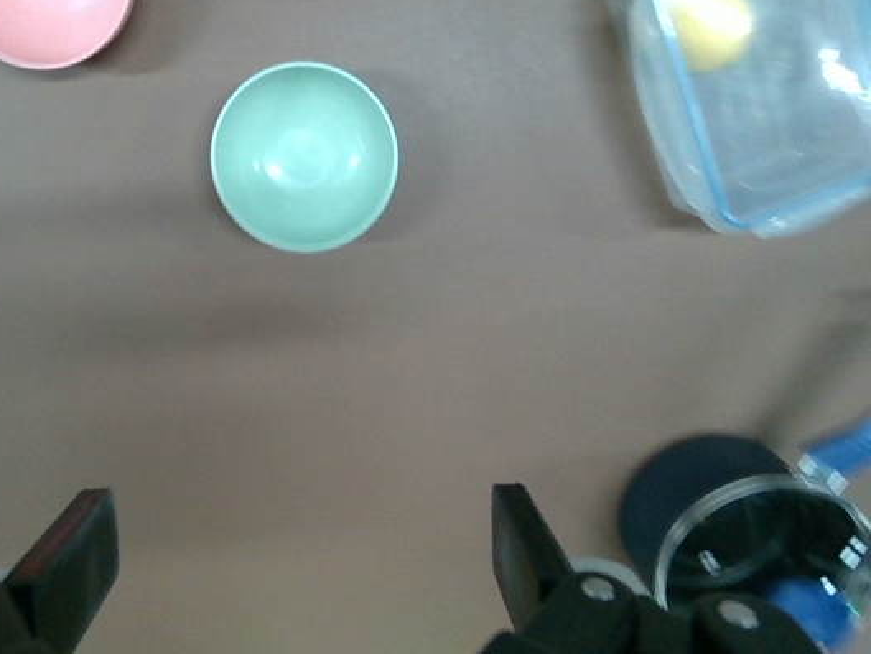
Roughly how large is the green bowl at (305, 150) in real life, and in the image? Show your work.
Actual size ≈ 14.0 cm
Edge pixels: (304, 63), (304, 251)
Apparent size = 251 - 63 = 188 px
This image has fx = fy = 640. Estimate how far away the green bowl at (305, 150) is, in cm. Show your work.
Depth = focal length · actual size / apparent size = 640 · 14.0 / 188 = 47.7 cm
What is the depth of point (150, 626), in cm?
60.3
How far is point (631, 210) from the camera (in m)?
0.513
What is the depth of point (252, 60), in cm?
49.1
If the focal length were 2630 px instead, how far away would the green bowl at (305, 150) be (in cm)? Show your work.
Depth = focal length · actual size / apparent size = 2630 · 14.0 / 188 = 195.9 cm
